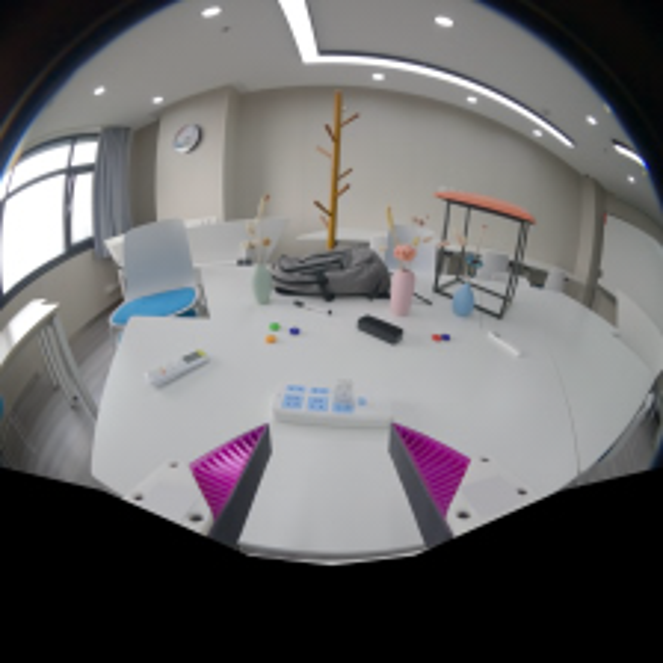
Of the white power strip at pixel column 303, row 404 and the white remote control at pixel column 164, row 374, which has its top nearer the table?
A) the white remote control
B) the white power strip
A) the white remote control
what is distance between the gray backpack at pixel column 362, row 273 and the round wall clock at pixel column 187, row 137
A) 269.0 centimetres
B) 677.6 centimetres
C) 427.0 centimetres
A) 269.0 centimetres
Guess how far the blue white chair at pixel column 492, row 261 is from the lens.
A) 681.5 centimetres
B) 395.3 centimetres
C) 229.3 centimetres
C) 229.3 centimetres
